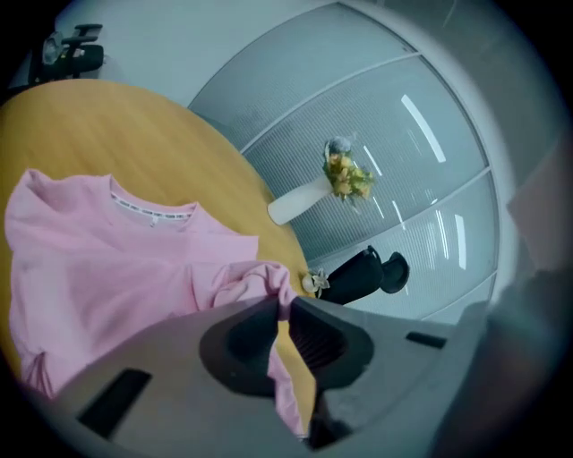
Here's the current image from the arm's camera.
(1) Camera distance of pixel [188, 156]?
Solution: 267 millimeters
(2) Camera distance of pixel [291, 184]?
Solution: 963 millimeters
(3) Camera distance of pixel [300, 182]?
Solution: 937 millimeters
